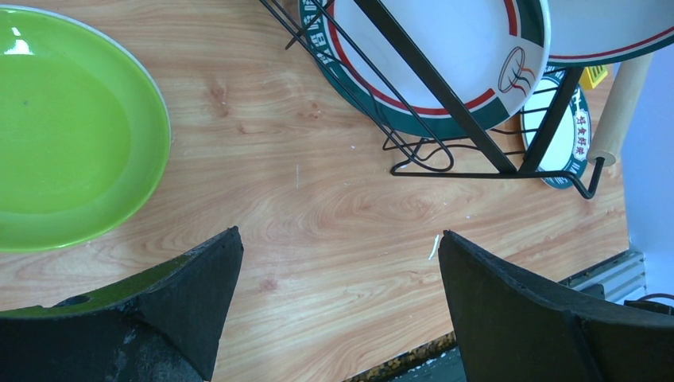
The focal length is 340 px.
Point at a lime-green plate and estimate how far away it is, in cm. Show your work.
Position in the image: (85, 129)
Edge pixels: (85, 25), (85, 239)
Size in the image = 239 - 25 = 214 px
Physical size ≈ 14.4 cm
Distance from the camera = focal length · physical size / size in the image = 340 · 14.4 / 214 = 22.9 cm
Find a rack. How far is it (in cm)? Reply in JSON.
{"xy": [532, 153], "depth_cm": 27.0}
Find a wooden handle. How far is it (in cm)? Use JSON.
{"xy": [630, 77], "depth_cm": 25.9}
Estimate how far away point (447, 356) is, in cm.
42.4
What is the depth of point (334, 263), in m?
0.347
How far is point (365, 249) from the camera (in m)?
0.366
